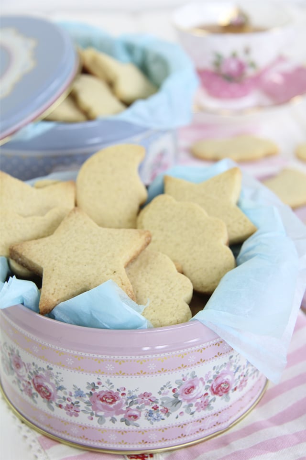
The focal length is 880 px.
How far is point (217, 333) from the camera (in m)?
0.456
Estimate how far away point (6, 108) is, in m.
0.588
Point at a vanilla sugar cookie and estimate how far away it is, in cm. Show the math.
Pixel: (79, 258)
Endpoints: (11, 258), (149, 242)
Apparent size = √((149 - 11)² + (258 - 242)²) = 139 px
True size ≈ 7.8 cm
Distance = focal length · true size / apparent size = 880 · 7.8 / 139 = 49.4 cm
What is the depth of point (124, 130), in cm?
65.4
